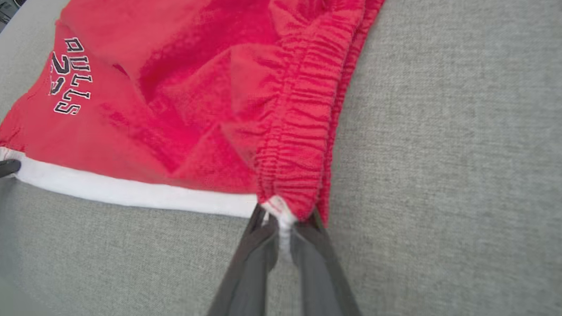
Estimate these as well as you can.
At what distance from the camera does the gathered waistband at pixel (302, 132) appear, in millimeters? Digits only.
104
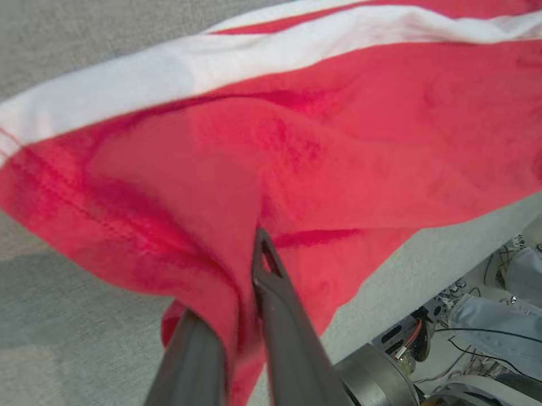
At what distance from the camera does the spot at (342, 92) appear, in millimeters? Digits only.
141
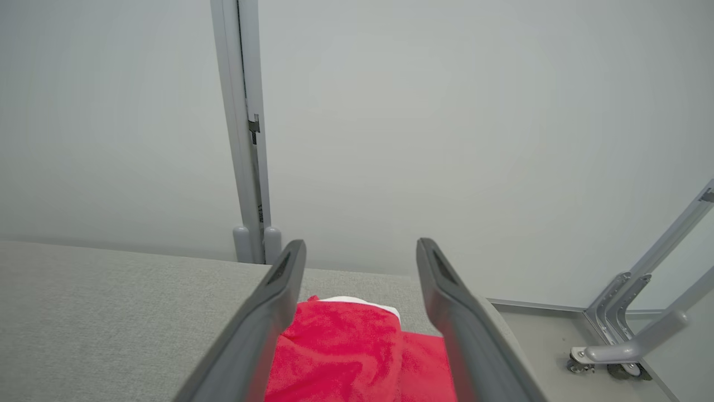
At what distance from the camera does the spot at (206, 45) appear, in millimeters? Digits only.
455
